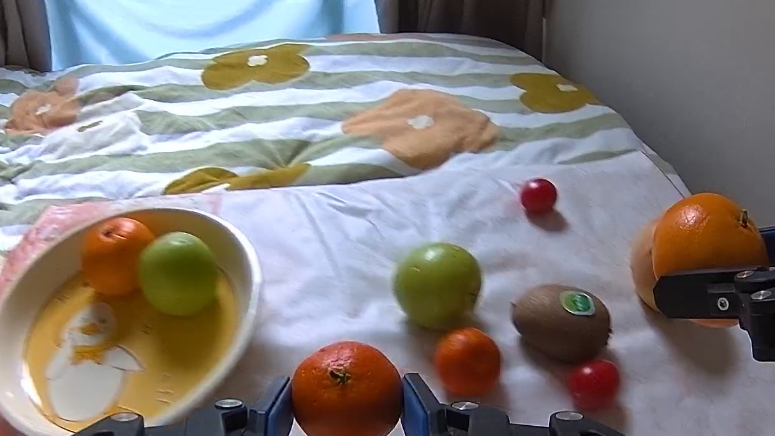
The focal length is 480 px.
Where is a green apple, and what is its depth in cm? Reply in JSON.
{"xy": [178, 271], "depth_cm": 27.9}
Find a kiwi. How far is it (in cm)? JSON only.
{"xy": [560, 320], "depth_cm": 26.1}
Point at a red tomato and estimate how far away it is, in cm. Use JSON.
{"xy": [592, 383], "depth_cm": 24.1}
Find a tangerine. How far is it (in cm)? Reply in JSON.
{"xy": [348, 395], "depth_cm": 13.5}
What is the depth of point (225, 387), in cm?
26.8
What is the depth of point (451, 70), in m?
1.041
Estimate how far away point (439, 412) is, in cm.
11.3
